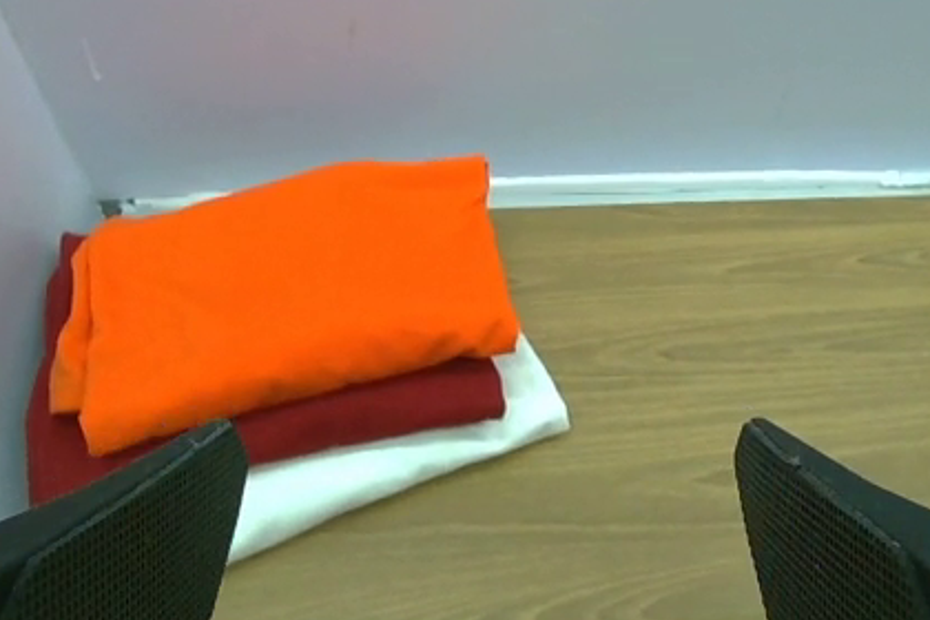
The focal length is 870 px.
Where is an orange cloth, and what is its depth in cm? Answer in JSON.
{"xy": [331, 277], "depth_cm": 48.9}
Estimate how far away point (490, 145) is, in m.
0.646
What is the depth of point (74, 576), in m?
0.095
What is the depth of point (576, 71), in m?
0.602
